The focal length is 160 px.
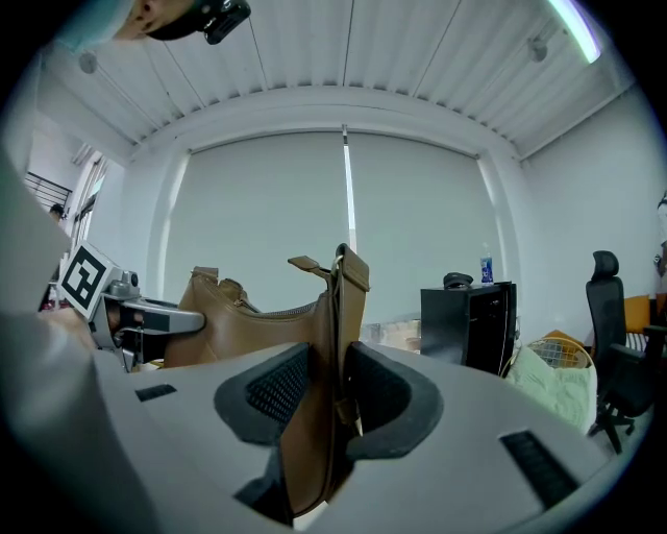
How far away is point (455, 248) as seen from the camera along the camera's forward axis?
1251mm

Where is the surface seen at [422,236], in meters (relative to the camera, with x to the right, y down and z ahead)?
(0.779, -0.229, 1.239)

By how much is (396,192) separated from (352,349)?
1473mm

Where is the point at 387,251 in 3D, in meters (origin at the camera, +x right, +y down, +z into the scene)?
(0.432, -0.086, 1.200)

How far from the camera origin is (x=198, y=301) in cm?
15.6

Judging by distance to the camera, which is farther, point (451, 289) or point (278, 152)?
point (278, 152)

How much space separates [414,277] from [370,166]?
42.02 inches

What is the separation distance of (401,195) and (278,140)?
130.0 cm

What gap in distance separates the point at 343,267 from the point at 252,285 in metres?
1.191

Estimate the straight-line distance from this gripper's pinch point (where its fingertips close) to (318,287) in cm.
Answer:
106.3

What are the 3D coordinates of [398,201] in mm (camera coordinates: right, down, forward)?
(579, -534, 1264)

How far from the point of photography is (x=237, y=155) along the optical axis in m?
1.229

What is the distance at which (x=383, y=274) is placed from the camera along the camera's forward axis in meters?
1.176

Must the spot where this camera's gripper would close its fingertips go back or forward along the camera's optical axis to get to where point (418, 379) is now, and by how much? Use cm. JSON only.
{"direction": "back", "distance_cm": 5.1}

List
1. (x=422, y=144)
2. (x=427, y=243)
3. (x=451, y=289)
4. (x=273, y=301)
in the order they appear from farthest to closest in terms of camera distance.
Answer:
(x=422, y=144)
(x=427, y=243)
(x=273, y=301)
(x=451, y=289)

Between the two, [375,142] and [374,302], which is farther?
[375,142]

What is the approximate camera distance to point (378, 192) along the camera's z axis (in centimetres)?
126.3

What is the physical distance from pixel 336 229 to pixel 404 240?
0.575 metres

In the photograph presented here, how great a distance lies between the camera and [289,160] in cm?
125.2

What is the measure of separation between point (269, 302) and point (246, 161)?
1.320 meters

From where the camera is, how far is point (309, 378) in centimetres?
9.9

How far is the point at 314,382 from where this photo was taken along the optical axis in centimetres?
9.9

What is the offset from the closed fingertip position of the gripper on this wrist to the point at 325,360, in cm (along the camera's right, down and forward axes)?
(0.2, 1.6, -0.7)

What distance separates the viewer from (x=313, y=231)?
119.5 centimetres

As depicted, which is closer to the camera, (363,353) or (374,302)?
(363,353)

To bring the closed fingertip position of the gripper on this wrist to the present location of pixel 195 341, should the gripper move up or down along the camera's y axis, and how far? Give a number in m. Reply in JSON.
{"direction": "down", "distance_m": 0.048}

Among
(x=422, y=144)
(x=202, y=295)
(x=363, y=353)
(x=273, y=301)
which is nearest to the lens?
(x=363, y=353)
